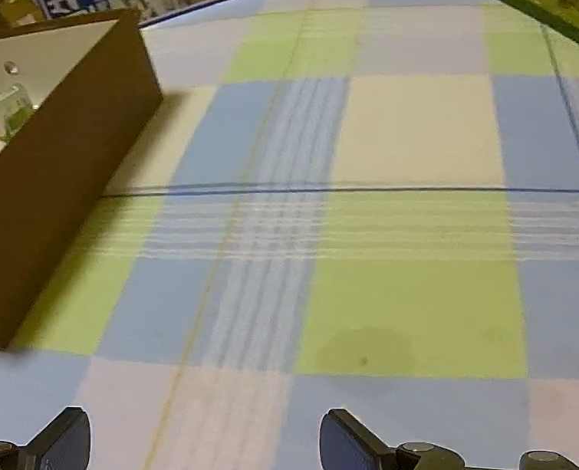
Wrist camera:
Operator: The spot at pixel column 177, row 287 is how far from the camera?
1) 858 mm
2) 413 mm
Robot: 2
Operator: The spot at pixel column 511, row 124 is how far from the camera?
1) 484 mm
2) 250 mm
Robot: 1
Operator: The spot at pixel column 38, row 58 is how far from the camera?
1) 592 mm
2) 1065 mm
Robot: 1
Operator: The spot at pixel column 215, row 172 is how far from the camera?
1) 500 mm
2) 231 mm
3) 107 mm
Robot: 1
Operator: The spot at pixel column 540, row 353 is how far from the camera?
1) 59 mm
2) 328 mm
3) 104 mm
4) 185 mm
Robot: 2
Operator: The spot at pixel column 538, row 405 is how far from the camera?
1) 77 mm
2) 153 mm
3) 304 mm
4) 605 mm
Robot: 3
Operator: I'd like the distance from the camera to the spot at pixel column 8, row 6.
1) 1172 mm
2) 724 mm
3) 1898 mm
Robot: 1
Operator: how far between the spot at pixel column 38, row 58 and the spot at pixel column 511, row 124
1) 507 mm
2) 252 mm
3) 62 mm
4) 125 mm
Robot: 1
